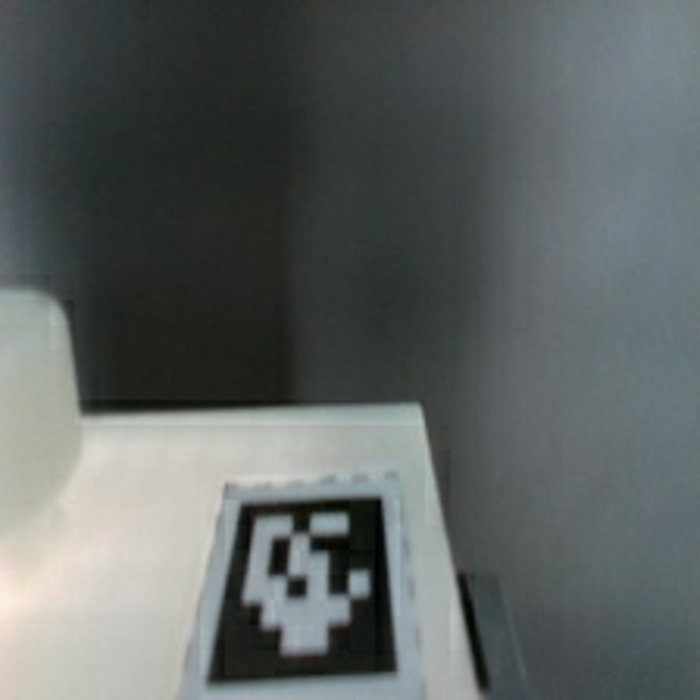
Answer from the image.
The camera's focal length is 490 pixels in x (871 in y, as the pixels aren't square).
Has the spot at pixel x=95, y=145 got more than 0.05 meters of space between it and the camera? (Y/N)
Y
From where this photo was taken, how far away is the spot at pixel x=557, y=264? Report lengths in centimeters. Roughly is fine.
The range from the camera to the spot at pixel x=557, y=264 is 12 centimeters.
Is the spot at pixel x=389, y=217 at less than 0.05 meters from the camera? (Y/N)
N
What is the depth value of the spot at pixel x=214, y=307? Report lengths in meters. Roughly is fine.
Measured from the camera, the spot at pixel x=214, y=307 is 0.12 meters away.
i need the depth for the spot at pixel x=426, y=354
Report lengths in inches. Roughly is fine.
The distance from the camera to the spot at pixel x=426, y=354 is 5 inches.
